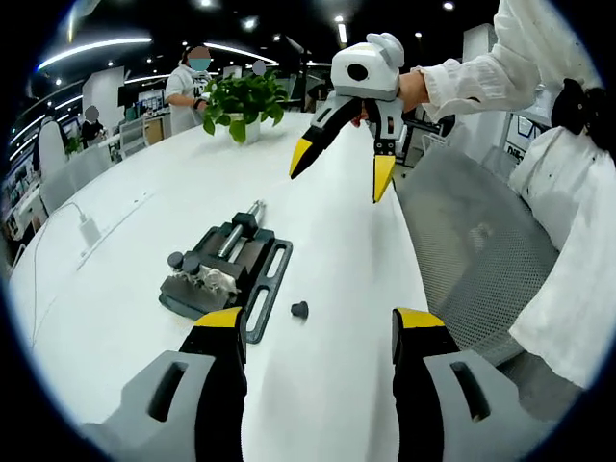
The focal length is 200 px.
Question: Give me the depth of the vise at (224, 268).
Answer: About 188 mm.

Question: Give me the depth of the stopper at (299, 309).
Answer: About 196 mm.

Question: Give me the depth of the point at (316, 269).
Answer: About 256 mm.

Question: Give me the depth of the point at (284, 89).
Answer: About 646 mm.

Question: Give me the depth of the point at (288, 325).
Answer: About 191 mm.

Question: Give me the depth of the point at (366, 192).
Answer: About 450 mm.

